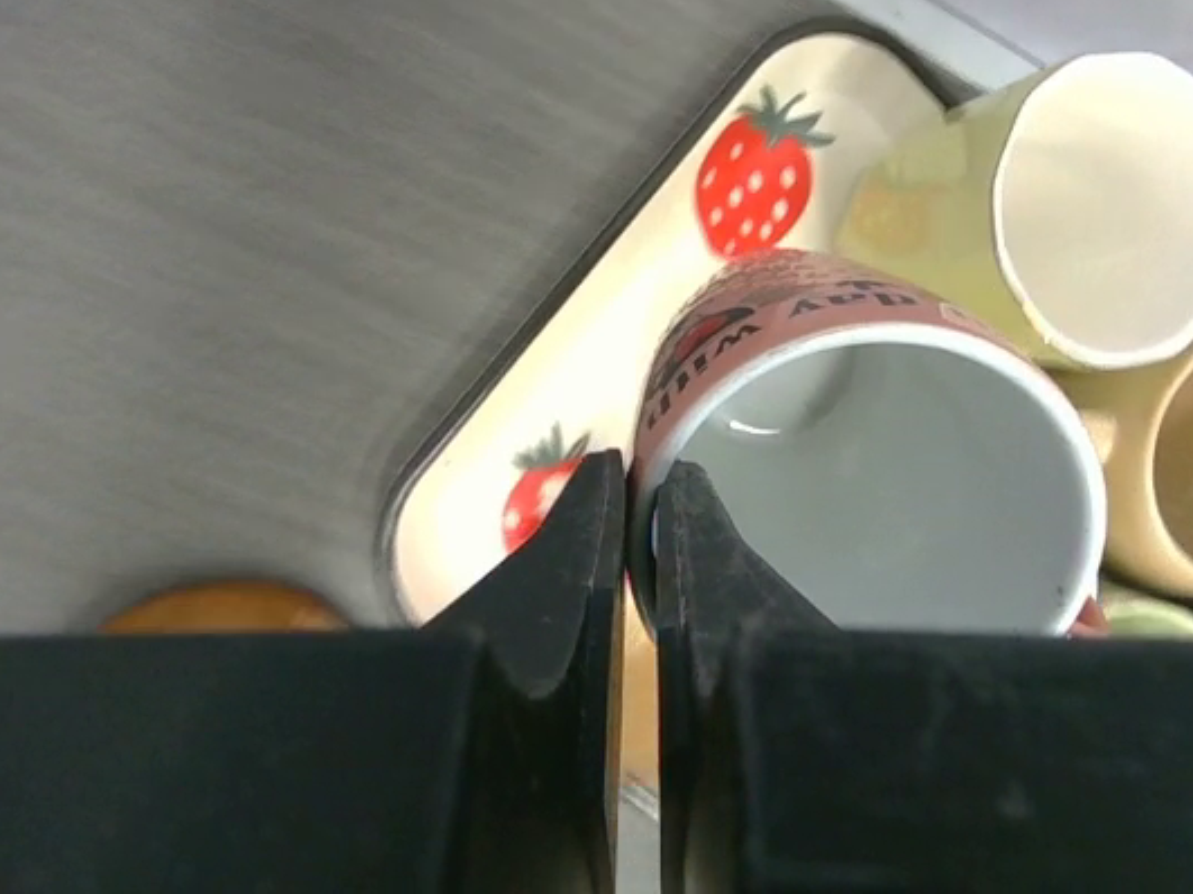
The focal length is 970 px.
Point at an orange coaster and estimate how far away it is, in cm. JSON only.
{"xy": [228, 603], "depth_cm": 30.0}
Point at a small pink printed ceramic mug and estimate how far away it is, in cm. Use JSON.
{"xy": [881, 434], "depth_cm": 17.6}
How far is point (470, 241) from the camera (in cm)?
32.3
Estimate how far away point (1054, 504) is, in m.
0.141
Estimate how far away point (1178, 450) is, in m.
0.339
